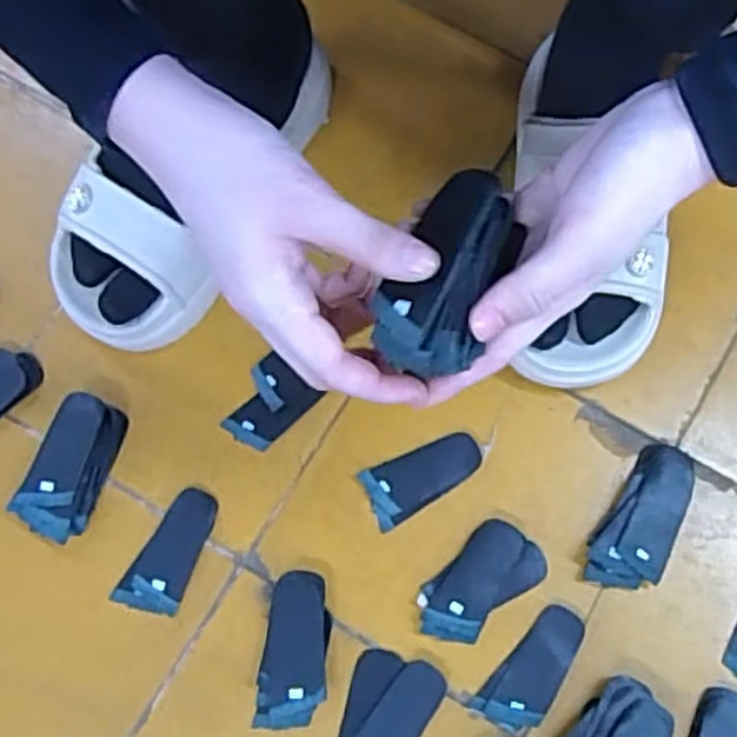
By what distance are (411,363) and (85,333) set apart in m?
0.31

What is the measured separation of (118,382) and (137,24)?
0.842ft

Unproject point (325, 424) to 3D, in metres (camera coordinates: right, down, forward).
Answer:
(-0.027, 0.036, 0.552)

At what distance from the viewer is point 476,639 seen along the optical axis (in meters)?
0.51

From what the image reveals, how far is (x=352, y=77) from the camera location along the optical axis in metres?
0.62

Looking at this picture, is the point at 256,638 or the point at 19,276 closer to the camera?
the point at 256,638

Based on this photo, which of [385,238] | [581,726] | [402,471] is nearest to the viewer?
[385,238]

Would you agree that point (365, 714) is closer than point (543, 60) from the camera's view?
Yes

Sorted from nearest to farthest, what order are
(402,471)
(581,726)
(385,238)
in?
1. (385,238)
2. (581,726)
3. (402,471)

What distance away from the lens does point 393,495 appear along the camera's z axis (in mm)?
536

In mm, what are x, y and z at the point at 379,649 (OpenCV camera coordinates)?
(7, 170, 510)

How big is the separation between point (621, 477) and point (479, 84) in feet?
0.99

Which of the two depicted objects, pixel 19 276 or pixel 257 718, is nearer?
pixel 257 718

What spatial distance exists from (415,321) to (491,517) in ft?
0.74

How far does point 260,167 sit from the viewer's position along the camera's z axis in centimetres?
32.9

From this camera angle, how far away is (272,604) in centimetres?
51.8

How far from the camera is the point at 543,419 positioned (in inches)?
21.61

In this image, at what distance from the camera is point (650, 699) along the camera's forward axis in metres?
0.48

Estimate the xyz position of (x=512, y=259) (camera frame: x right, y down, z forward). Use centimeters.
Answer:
(6.3, -4.7, 36.6)

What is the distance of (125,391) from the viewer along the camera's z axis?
0.56 meters

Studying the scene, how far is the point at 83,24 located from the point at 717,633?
46.7 centimetres

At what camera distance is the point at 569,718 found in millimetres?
492

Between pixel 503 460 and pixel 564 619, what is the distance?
105mm
